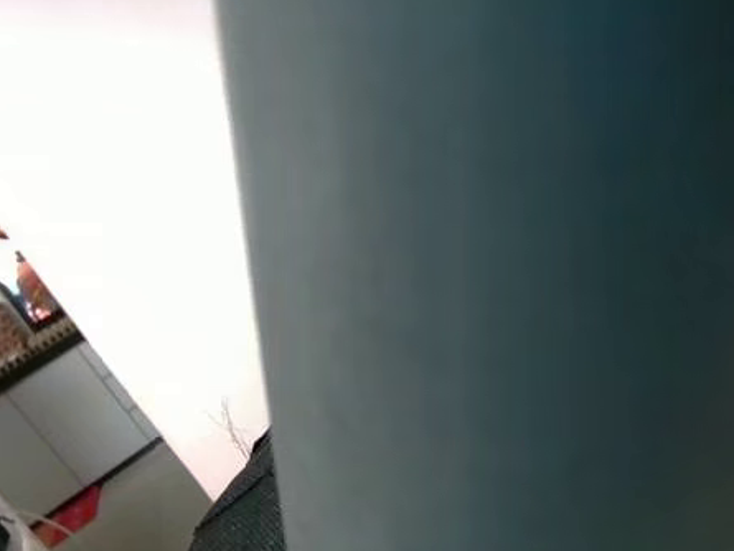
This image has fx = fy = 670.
[INFO] estimated 3D distance, the spot at (543, 464) to the spot at (406, 139): 2.7 centimetres.
[INFO] the spot at (713, 231) depth estimate: 4.4 centimetres.
[INFO] range to the spot at (693, 235): 4.4 centimetres.
[INFO] depth at the spot at (607, 4): 4.3 centimetres.
[INFO] spatial distance the spot at (693, 235) to the spot at (607, 4): 1.6 centimetres.
[INFO] distance camera to the spot at (543, 464): 5.0 centimetres.
[INFO] the spot at (723, 317) camera depth: 4.6 centimetres.
[INFO] estimated depth of the spot at (616, 61): 4.3 centimetres.
